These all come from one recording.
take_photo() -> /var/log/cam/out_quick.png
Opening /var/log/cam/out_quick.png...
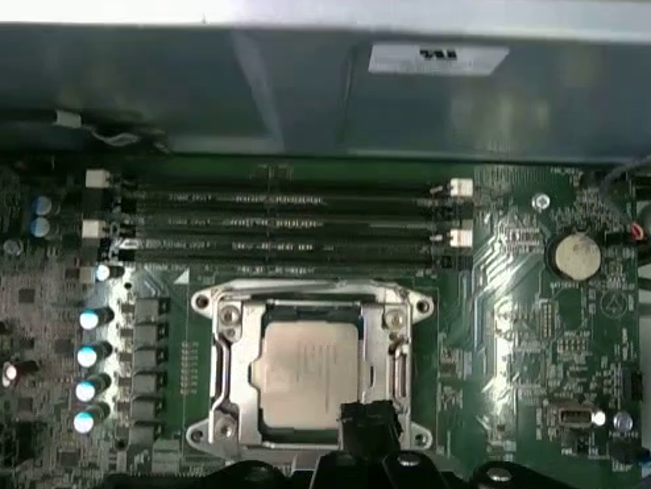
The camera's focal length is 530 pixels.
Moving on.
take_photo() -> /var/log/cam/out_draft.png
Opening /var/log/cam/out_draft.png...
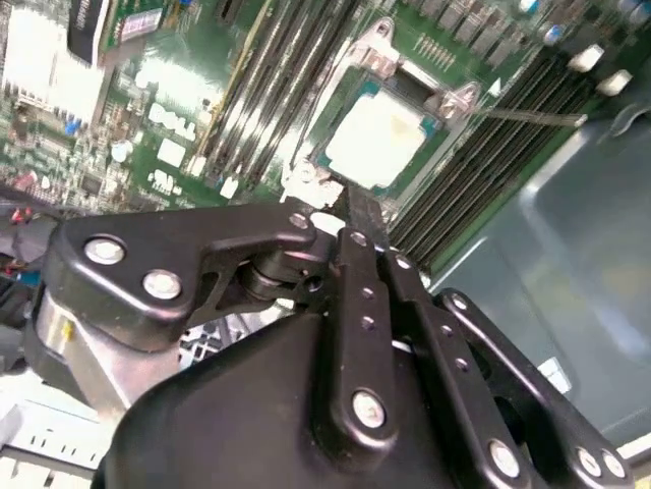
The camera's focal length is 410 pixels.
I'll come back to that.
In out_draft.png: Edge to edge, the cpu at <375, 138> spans 4.4 centimeters.
